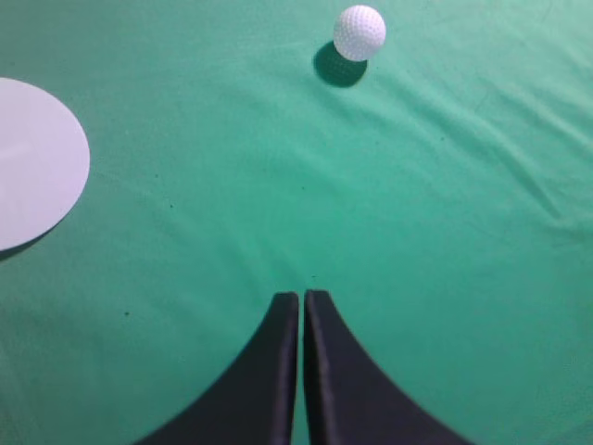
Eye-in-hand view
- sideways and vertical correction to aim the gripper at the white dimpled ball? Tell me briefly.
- It needs 4.1 cm to the right and 7.2 cm up.
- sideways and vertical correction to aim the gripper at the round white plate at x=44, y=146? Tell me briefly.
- It needs 16.9 cm to the left and 0.2 cm up.
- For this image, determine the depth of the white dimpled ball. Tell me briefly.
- Approximately 33.2 cm.
